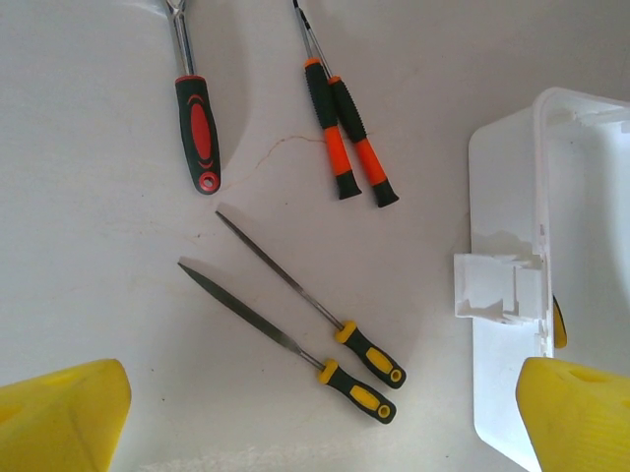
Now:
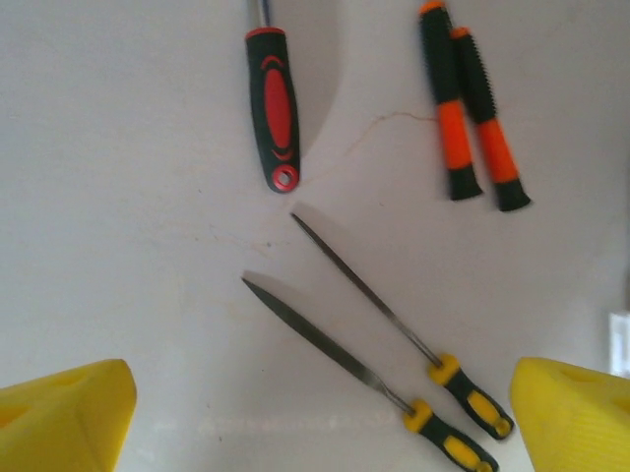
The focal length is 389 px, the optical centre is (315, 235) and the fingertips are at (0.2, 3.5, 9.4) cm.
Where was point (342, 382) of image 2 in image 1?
[264, 345]
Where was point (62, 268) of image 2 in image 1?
[27, 258]
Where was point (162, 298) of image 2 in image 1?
[112, 281]
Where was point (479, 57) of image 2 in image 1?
[351, 97]
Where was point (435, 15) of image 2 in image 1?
[315, 68]
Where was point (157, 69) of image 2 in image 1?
[106, 105]
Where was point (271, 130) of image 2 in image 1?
[196, 147]
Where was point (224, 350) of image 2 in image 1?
[165, 322]
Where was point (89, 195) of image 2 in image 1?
[50, 199]
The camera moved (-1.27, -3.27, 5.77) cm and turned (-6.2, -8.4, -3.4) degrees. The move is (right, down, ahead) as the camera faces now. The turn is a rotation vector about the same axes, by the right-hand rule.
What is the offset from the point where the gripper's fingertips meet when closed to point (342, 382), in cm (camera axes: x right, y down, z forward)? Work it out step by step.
Match in image 1: (264, 345)
Lens distortion: small
Without the rotation = (264, 345) rotated by (6.2, 8.4, 3.4) degrees = (317, 298)
Parallax in y = 298 - 382 = -84 px
Pixels from centre = 298 - 235 = 63 px
Depth = (focal length * move down - pixels from centre * move ahead) / parallax = (389 * (-3.27) - 63 * 5.77) / (-84) = (-1272.03 - 363.51) / (-84) = -1635.54 / (-84) = 19.5 cm
Right of the camera = (x - centre x) * depth / focal length = (342 - 315) * 19.5 / 389 = 1.4 cm
Down from the camera = (y - centre y) * depth / focal length = (382 - 235) * 19.5 / 389 = 7.4 cm
From the fingertips = (right, down, depth) - fingertips = (1.4, 7.4, 19.5) - (0.2, 3.5, 9.4) = (1.2, 3.9, 10.1) cm
Between the fingers? no
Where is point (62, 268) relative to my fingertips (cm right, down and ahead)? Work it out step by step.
Match in image 1: (27, 258)
Lens distortion: small
Without the rotation = (27, 258) rotated by (6.2, 8.4, 3.4) degrees = (107, 202)
Parallax in y = 202 - 268 = -66 px
Pixels from centre = 202 - 235 = -33 px
Depth = (focal length * move down - pixels from centre * move ahead) / parallax = (389 * (-3.27) - (-33) * 5.77) / (-66) = (-1272.03 - (-190.41)) / (-66) = -1081.62 / (-66) = 16.4 cm
Right of the camera = (x - centre x) * depth / focal length = (62 - 315) * 16.4 / 389 = -10.7 cm
Down from the camera = (y - centre y) * depth / focal length = (268 - 235) * 16.4 / 389 = 1.4 cm
From the fingertips = (right, down, depth) - fingertips = (-10.7, 1.4, 16.4) - (0.2, 3.5, 9.4) = (-10.9, -2.1, 7.0) cm
Between the fingers? no
